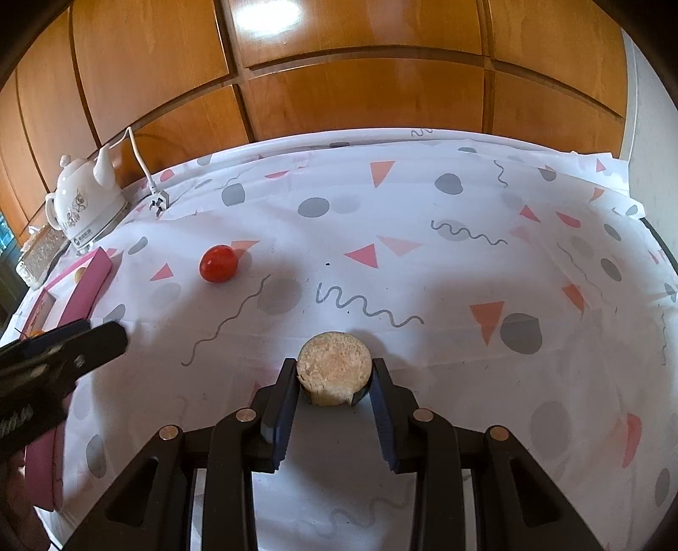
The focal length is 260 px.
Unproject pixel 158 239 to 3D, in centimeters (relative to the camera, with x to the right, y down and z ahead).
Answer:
(-19.9, -6.5, 24.7)

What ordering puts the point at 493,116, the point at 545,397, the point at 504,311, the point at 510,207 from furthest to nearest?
the point at 493,116 > the point at 510,207 > the point at 504,311 > the point at 545,397

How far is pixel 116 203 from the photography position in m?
0.344

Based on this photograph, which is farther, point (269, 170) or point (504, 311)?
point (269, 170)

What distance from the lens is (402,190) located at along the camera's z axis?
9.32 inches

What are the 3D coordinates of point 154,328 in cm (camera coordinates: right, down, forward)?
(-13.3, 2.5, 16.1)

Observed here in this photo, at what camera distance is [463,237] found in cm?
18.7

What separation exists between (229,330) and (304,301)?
0.052m

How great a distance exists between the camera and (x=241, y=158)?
1.167 ft

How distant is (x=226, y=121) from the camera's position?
0.337 m

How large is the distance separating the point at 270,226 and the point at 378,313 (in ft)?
0.445

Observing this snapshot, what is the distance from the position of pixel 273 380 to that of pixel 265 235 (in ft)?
0.447

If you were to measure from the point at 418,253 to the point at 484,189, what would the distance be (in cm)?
13.2

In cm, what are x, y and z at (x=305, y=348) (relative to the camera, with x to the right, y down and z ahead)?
(-1.2, 2.3, 11.3)

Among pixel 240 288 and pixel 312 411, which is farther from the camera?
pixel 240 288

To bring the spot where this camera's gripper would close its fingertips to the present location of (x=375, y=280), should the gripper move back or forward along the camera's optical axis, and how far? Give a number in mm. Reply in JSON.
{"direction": "forward", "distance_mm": 38}

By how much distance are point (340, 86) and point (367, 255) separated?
0.980ft

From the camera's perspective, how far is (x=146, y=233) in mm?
260

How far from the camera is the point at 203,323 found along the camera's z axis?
161mm

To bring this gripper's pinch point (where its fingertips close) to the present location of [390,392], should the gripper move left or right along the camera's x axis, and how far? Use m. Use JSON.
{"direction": "right", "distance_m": 0.020}

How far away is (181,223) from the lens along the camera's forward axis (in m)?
0.254

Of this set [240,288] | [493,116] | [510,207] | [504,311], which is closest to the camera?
[504,311]

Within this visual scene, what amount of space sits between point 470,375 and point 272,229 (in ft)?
0.634

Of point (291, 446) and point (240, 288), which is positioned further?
point (240, 288)

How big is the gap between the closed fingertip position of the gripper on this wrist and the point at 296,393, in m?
0.027

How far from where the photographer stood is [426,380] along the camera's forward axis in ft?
0.385

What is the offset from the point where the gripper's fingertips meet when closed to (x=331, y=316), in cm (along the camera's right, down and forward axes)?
(-0.2, -2.4, 2.3)
